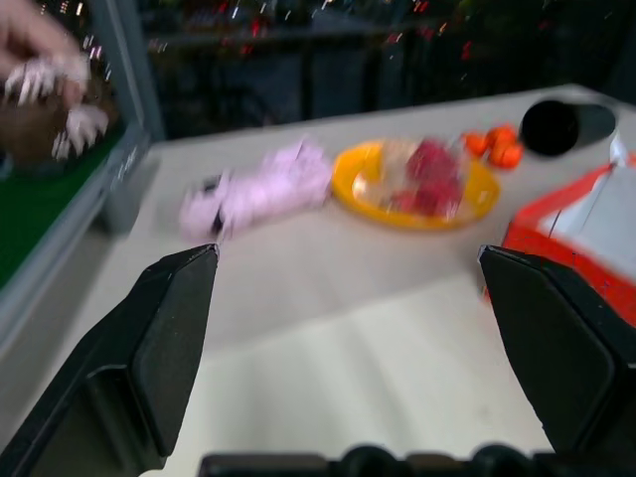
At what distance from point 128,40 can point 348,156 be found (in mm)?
366

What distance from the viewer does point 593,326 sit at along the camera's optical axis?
0.064 meters

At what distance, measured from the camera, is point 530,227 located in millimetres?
281

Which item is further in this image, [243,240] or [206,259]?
[243,240]

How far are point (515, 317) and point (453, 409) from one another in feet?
0.598

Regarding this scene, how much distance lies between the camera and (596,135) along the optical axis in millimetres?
504

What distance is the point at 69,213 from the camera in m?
0.288

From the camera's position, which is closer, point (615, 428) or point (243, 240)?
point (615, 428)

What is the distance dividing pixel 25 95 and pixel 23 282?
16.2cm

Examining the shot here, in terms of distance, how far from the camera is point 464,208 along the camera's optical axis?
1.344 ft

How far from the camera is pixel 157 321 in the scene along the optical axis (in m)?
0.067

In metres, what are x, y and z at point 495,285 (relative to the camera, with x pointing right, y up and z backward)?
(0.044, -0.011, -0.098)

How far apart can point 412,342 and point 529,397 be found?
20.9cm

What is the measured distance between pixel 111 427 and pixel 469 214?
0.388m

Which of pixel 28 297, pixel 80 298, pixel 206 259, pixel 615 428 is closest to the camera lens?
pixel 615 428

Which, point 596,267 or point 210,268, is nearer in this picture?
point 210,268

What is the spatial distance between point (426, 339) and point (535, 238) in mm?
105

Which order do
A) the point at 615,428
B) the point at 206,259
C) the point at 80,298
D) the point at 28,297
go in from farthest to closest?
1. the point at 80,298
2. the point at 28,297
3. the point at 206,259
4. the point at 615,428

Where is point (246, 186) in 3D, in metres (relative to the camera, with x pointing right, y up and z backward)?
(-0.071, 0.052, -0.383)

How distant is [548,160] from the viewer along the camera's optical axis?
1.701 ft

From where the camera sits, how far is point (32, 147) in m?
0.318

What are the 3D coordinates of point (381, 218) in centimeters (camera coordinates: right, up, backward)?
(6.1, 2.2, -39.5)

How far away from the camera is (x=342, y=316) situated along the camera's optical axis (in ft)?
1.000
